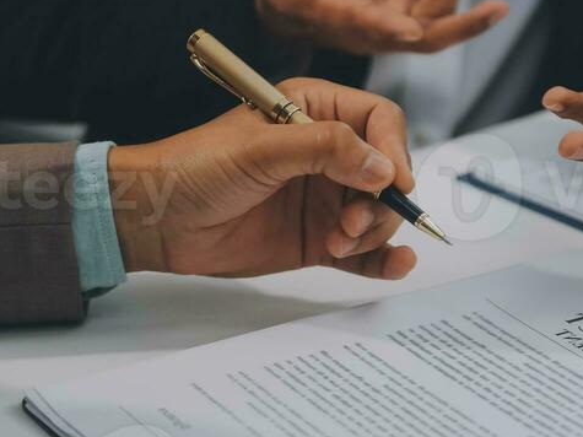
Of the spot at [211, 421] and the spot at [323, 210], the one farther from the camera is the spot at [323, 210].
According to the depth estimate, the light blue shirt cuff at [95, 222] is 0.723 meters from the camera.
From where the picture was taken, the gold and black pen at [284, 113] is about 0.742 meters away.
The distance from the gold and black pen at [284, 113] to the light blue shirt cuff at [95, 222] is 0.090 meters.
